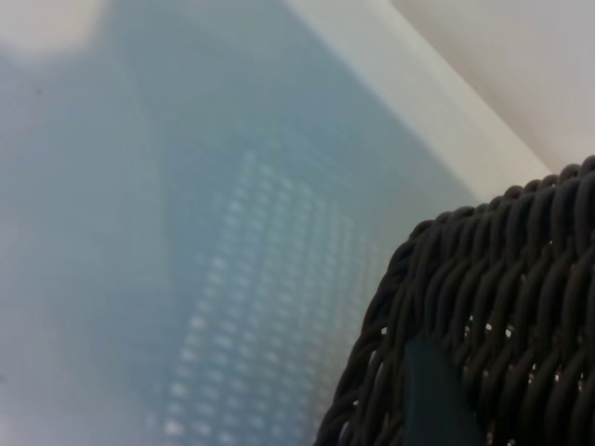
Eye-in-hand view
The real-world distance between the spot at x=23, y=16 and the spot at x=142, y=19 is approximately 1.7 in.
The distance from the camera to the spot at x=102, y=163 is 7.2 in.
The spot at x=145, y=150 is at a depth of 7.6 in.
